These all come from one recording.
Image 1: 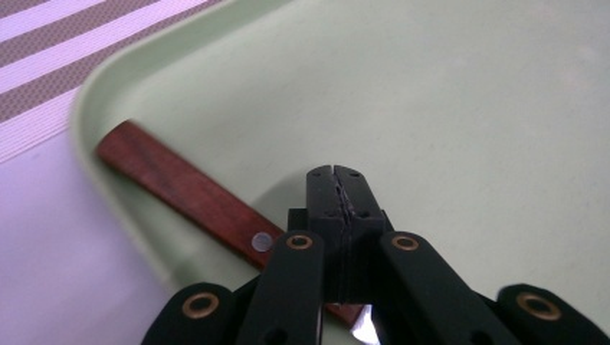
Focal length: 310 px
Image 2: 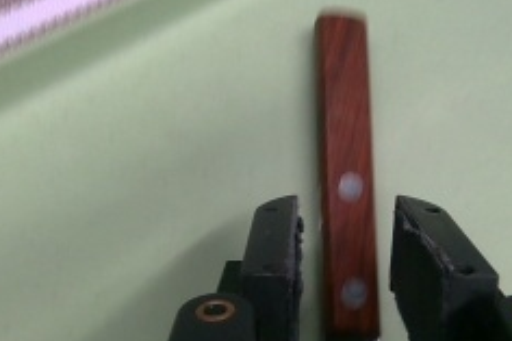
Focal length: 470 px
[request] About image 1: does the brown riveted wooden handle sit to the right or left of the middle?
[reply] Left.
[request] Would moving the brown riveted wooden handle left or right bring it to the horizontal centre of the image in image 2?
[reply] Left.
